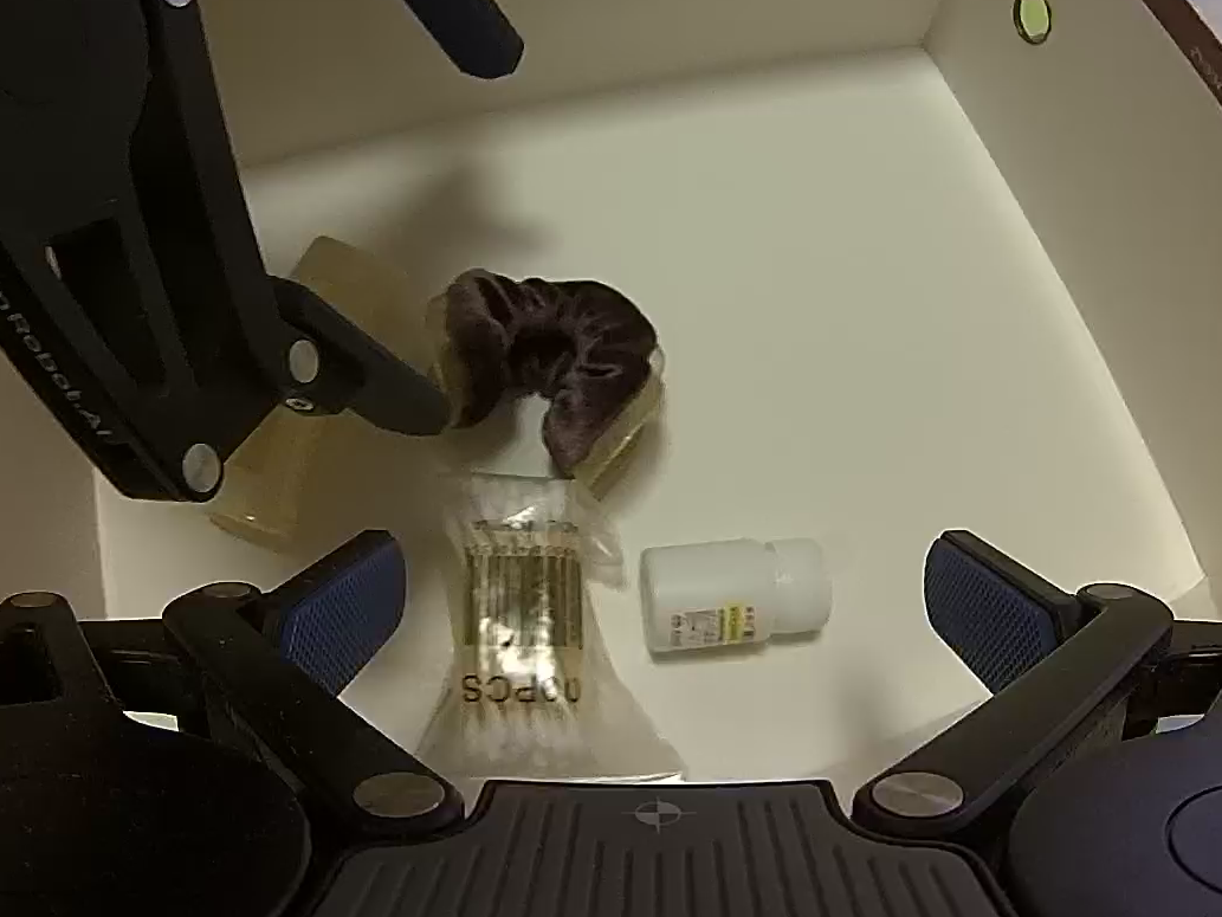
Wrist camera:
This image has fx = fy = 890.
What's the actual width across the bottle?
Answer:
2.8 cm
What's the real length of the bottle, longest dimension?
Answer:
4.9 cm
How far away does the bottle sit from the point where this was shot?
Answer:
21.0 cm
